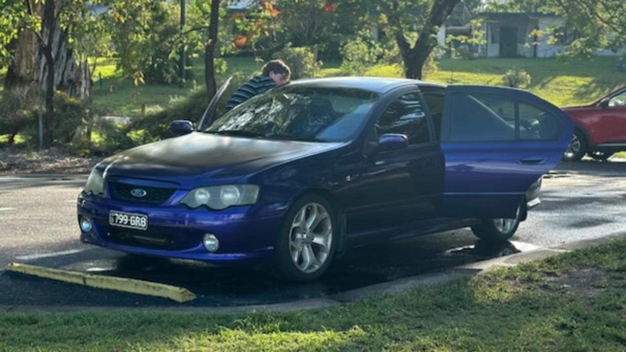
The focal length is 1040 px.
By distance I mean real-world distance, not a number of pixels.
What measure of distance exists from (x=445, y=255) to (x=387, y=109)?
1556mm

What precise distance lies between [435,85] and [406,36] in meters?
16.6

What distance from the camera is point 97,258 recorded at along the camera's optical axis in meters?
8.95

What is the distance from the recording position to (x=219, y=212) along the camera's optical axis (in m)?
7.68

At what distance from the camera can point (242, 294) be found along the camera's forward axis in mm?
7711

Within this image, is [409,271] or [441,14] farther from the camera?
[441,14]

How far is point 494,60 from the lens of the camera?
64.6 meters

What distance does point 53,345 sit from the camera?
223 inches

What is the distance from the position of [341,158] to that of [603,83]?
4465 centimetres

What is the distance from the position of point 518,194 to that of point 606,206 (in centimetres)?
453

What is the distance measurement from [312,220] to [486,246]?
2746 mm

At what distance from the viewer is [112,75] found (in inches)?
2116

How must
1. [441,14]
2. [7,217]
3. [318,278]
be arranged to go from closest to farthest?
[318,278] → [7,217] → [441,14]

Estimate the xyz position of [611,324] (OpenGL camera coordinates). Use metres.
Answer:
(1.80, -0.89, -6.29)

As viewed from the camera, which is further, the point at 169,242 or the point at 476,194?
the point at 476,194

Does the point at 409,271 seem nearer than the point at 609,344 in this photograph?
No

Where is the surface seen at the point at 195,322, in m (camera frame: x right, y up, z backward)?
(-0.70, -0.88, -6.27)

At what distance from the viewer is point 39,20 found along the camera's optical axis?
20.4 meters

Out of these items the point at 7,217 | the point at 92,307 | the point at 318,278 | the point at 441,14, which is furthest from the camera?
the point at 441,14

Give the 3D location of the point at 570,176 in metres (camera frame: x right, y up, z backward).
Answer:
(4.87, 0.00, -19.73)

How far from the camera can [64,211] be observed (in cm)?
1177

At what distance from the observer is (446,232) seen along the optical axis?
11234 millimetres

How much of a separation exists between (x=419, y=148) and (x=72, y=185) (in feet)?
25.9
